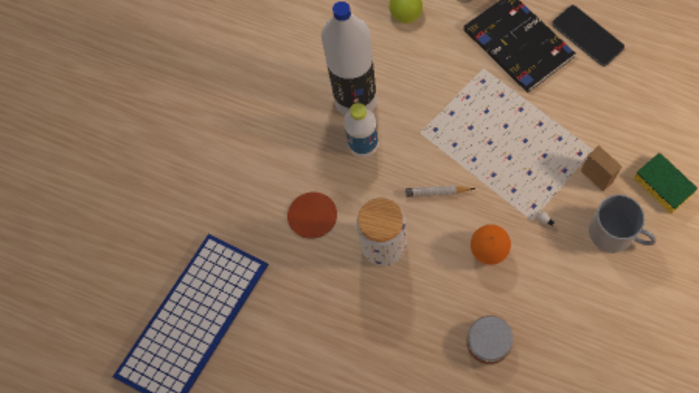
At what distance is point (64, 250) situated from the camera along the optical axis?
152.7cm

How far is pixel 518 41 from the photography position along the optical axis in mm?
1609

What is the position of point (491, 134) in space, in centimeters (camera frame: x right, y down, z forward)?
(29.5, -13.0, 154.5)

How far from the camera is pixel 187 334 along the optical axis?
1423 millimetres

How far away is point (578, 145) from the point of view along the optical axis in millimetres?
1518

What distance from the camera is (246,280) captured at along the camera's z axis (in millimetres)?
1453

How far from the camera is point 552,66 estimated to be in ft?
5.178

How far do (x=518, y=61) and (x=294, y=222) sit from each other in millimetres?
583

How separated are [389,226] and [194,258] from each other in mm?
390

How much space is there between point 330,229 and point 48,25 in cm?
77.2

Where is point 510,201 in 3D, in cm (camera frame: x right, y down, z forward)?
(32.2, 0.9, 148.4)

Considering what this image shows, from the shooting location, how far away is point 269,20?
5.568 feet

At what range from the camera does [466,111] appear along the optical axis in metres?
1.571

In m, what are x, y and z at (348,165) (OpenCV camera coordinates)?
(0.002, -0.063, 1.545)

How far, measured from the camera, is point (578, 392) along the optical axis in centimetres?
132.8
